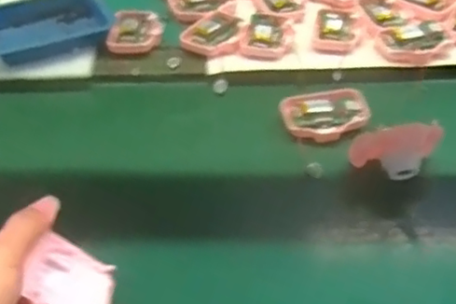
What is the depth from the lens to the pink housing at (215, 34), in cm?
72.2
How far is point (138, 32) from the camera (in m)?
0.721
